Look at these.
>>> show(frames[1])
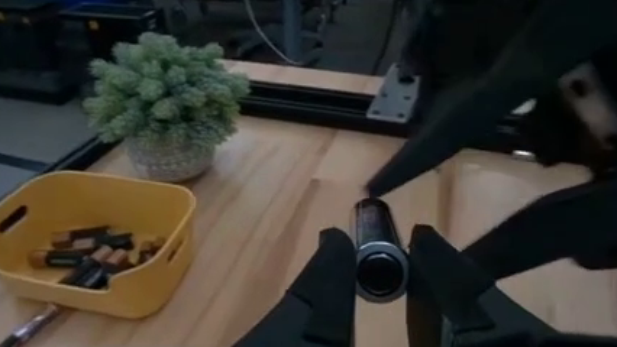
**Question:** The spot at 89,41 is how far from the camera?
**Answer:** 2.280 meters

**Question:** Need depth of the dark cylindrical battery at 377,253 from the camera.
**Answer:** 0.094 meters

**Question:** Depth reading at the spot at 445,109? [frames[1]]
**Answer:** 0.121 meters

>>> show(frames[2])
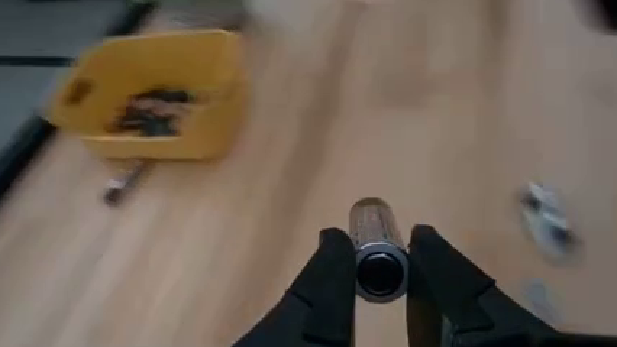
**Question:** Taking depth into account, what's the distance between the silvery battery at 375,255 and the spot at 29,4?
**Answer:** 3.189 meters

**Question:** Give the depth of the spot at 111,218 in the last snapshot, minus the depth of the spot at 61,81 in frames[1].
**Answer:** -2.178 meters

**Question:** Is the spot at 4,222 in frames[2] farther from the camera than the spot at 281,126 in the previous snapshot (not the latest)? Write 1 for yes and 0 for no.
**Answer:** 0

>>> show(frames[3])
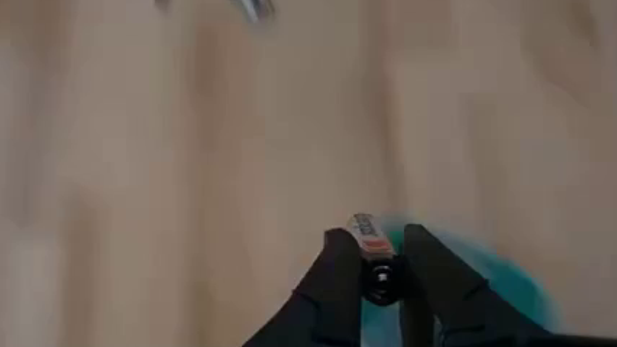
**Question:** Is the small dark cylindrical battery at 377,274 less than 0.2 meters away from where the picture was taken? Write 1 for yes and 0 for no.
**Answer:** 1

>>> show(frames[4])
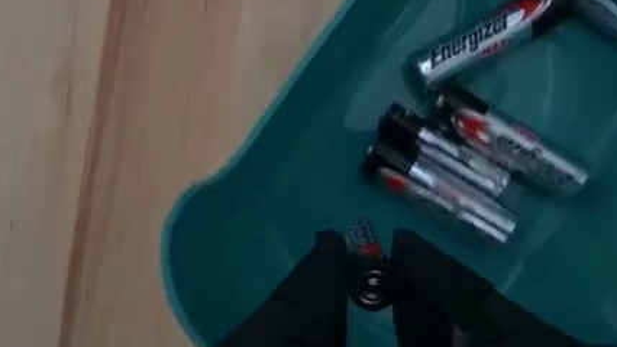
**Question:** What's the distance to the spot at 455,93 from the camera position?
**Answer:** 0.144 meters

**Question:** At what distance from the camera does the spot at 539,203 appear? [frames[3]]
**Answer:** 0.283 meters

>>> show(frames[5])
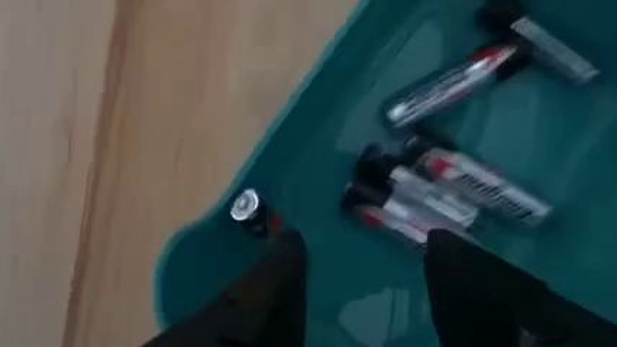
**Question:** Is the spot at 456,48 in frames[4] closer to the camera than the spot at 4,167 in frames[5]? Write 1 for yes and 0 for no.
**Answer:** 1

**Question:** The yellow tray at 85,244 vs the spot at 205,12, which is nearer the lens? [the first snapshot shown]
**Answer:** the yellow tray at 85,244

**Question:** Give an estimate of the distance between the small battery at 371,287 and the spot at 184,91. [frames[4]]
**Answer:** 0.100 meters

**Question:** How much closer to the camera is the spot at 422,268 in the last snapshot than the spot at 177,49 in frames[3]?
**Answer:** 0.186 meters

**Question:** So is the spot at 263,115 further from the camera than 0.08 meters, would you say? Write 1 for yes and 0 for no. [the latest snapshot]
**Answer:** 1

